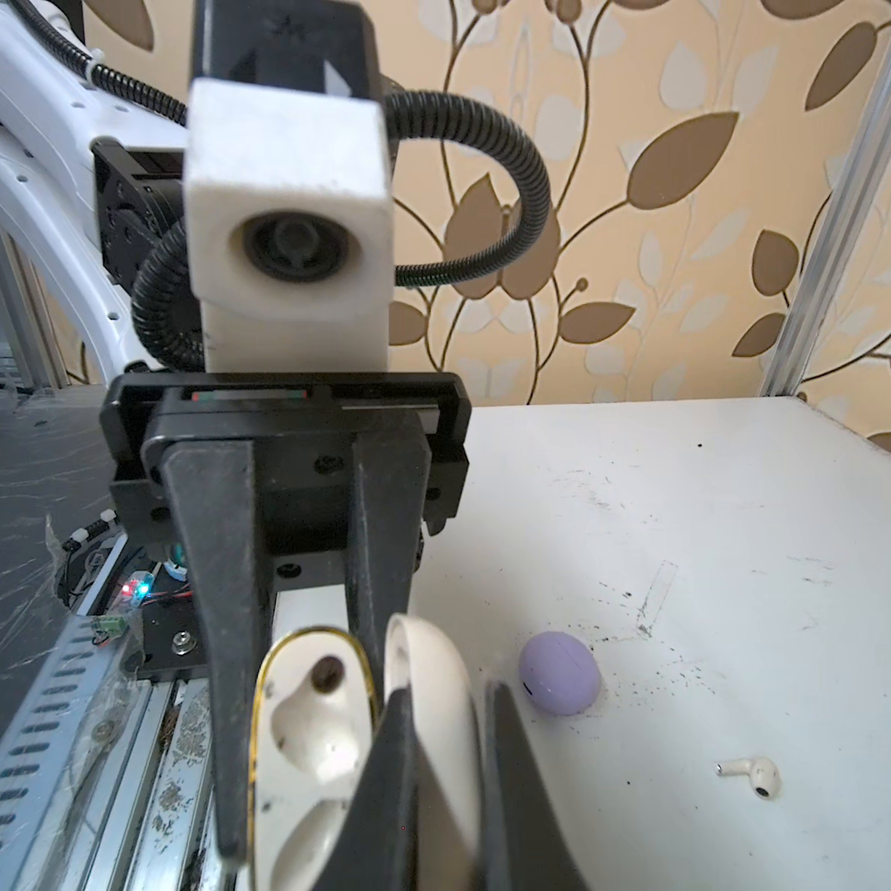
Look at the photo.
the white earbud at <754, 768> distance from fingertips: 29 centimeters
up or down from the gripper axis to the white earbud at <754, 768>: down
